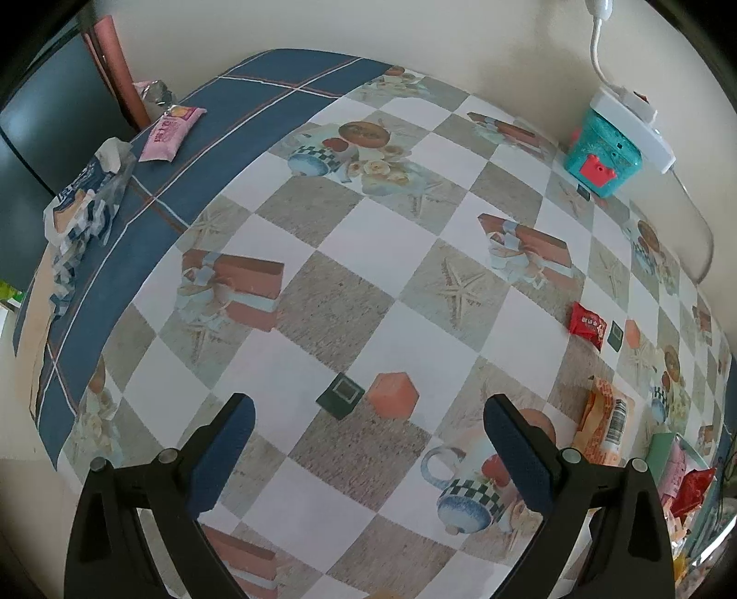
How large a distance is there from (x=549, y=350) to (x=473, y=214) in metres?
0.122

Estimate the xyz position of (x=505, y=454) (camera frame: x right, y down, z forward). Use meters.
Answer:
(0.050, 0.049, 0.084)

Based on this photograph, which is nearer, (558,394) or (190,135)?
(558,394)

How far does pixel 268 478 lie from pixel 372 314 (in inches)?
4.90

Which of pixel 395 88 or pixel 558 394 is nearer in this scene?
pixel 558 394

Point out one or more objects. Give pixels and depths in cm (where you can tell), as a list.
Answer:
- small pink snack packet (171, 134): 20.8 cm
- barcode packet (606, 422)
- crumpled blue-and-white plastic bag (88, 198)

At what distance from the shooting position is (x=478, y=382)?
0.556 feet

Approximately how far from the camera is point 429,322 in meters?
0.180

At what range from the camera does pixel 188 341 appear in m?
0.170

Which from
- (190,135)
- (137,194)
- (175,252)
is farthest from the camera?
(190,135)

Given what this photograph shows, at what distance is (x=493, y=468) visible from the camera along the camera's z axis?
0.498ft

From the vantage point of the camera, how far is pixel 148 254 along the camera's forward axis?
0.190m

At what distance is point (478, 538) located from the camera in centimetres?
13.6

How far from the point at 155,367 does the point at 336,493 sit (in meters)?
0.153

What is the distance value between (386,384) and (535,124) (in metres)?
0.377

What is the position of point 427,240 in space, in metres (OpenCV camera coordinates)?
(0.044, -0.055, 0.199)

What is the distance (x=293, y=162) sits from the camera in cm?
22.0

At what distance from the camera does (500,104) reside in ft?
0.879
